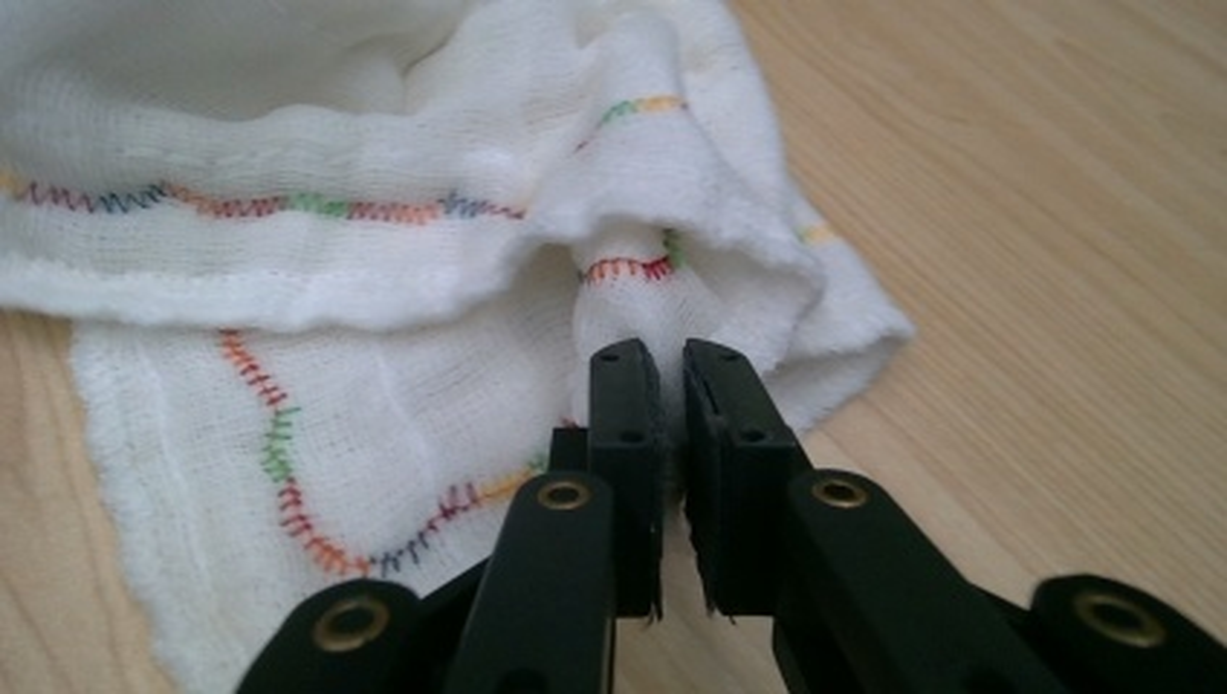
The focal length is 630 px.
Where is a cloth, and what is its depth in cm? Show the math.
Location: (360, 203)
Edge pixels: (73, 365), (751, 59)
Apparent size = sqrt((751 - 73)^2 + (365 - 59)^2) = 744 px
True size: about 15.7 cm
Distance = focal length * true size / apparent size = 630 * 15.7 / 744 = 13.3 cm
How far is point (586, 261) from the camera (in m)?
0.10
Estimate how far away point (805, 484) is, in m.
0.07
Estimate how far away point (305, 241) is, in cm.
11.5
